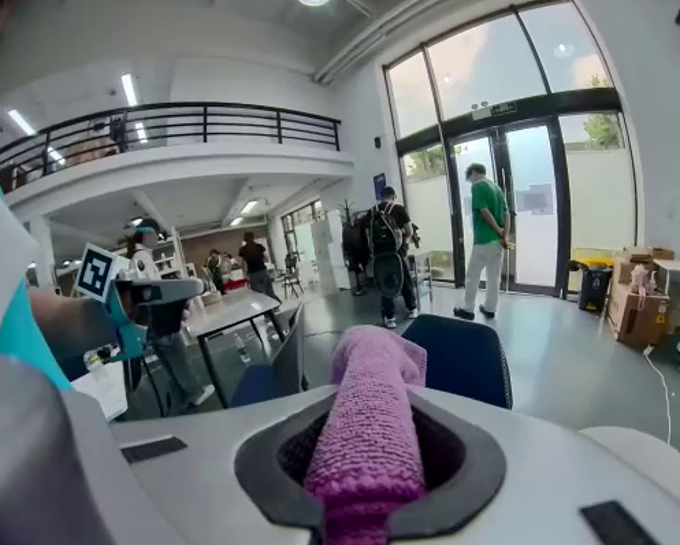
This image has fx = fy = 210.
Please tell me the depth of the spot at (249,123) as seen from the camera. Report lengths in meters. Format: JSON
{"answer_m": 3.03}
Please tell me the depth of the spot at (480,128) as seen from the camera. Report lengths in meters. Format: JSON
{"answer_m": 2.14}
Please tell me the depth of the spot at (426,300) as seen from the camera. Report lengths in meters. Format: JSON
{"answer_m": 2.82}
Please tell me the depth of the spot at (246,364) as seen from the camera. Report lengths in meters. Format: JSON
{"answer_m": 2.07}
